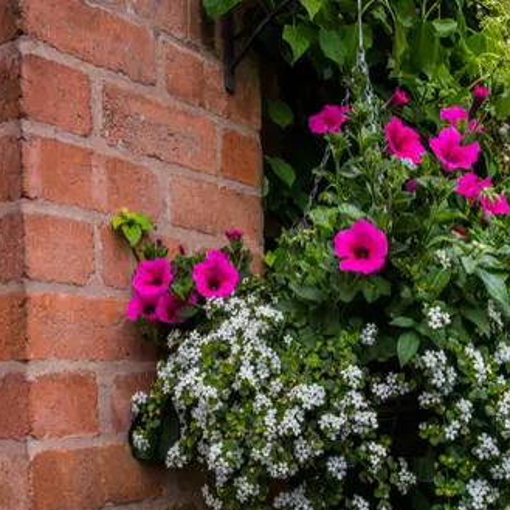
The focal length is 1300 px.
the pink petunia flower located at (361, 248) distance from viewpoint - 1.35 m
the pink petunia flower located at (361, 248) span across - 0.06 m
point-to-point distance the pink petunia flower located at (361, 248)–the brick located at (59, 329) - 0.32 m
viewer distance to the brick located at (59, 329) - 1.32 m
